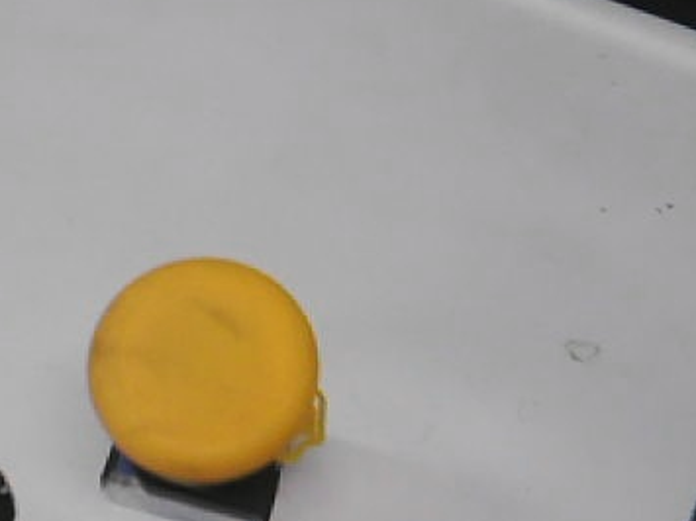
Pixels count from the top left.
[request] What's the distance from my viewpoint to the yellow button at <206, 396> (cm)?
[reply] 15.7 cm
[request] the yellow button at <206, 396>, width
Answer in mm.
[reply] 37 mm
